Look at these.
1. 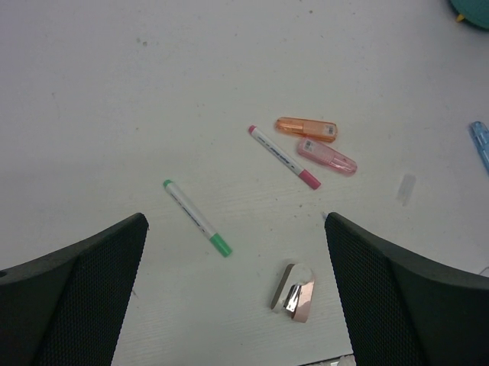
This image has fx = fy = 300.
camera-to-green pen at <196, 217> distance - 37 cm
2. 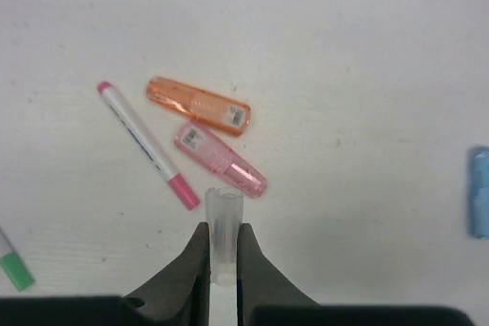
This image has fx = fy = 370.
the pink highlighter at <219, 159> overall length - 8 cm
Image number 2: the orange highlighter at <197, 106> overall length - 8 cm
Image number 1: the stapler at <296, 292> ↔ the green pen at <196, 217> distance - 15 cm
